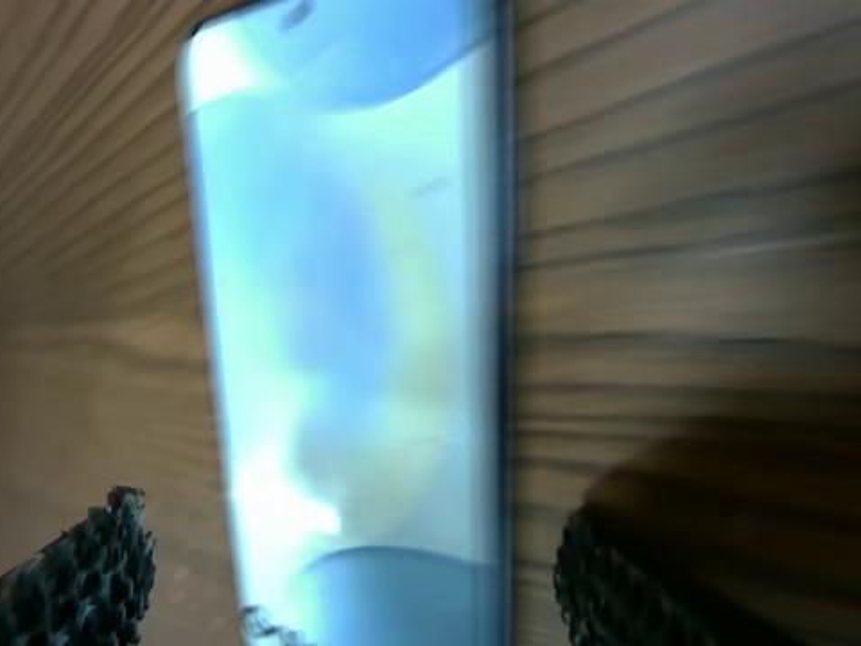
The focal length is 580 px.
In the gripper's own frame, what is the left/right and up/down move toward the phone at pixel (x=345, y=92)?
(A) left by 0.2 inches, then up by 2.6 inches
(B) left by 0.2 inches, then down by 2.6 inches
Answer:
(A)
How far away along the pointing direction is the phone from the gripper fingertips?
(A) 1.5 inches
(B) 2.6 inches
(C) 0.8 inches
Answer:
(A)
